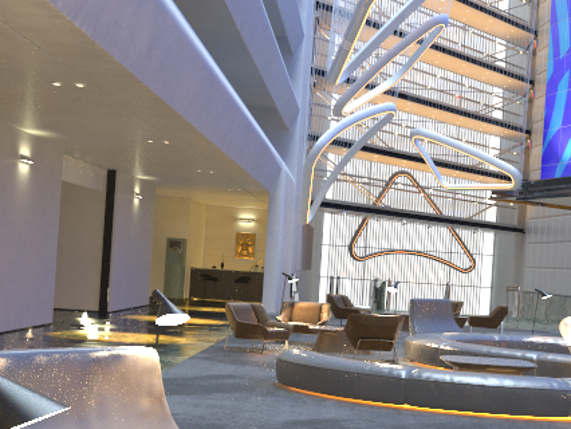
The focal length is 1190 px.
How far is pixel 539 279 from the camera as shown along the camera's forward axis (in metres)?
58.0

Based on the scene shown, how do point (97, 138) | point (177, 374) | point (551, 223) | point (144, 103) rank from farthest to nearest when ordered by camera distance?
point (551, 223), point (97, 138), point (144, 103), point (177, 374)

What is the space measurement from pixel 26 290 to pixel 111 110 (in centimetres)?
564

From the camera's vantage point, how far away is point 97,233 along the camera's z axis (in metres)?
28.6

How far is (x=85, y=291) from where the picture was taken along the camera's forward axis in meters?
28.6

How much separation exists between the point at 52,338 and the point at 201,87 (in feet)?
16.9

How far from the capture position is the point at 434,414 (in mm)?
12206

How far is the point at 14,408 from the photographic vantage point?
2.23 m

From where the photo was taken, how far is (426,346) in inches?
713

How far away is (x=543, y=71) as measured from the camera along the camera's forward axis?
60.1 m

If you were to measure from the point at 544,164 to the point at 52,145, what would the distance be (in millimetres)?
24450

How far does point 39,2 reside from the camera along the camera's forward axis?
9.67 metres

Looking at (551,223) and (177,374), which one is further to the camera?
(551,223)

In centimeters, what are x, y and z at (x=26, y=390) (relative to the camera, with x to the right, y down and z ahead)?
(-50, 34, 228)

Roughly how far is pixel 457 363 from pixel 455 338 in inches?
223

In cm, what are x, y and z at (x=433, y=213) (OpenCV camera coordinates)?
(676, -2, 5414)

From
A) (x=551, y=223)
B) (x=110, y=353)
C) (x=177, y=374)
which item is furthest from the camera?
(x=551, y=223)

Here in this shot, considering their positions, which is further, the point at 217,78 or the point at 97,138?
the point at 97,138

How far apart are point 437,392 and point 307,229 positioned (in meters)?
39.0

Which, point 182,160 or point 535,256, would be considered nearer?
point 182,160

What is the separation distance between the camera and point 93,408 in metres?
5.93

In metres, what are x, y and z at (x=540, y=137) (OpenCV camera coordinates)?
(12.83, -3.86, 59.64)

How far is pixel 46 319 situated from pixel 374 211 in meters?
28.9
